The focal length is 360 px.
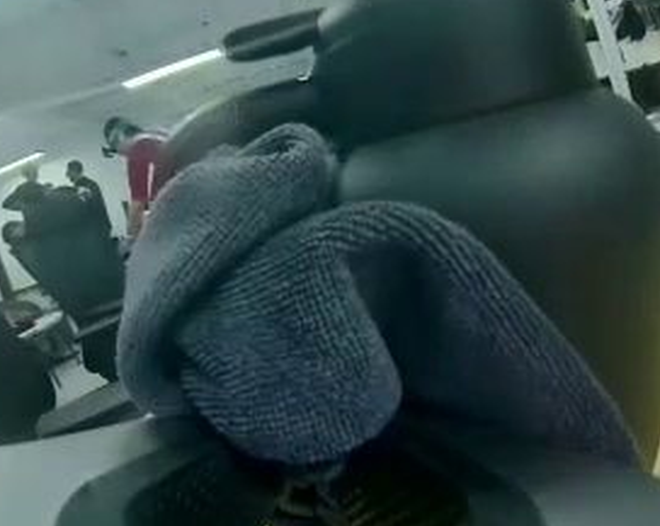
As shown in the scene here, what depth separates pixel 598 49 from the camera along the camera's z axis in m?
2.049

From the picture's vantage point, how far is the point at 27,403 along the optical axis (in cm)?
71.2

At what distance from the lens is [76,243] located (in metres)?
1.400

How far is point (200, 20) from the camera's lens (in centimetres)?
355.7

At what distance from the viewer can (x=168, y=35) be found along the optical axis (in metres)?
3.615

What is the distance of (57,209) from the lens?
1338 mm

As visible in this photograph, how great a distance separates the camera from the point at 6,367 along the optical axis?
2.334 feet

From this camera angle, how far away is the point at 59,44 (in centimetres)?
282.6
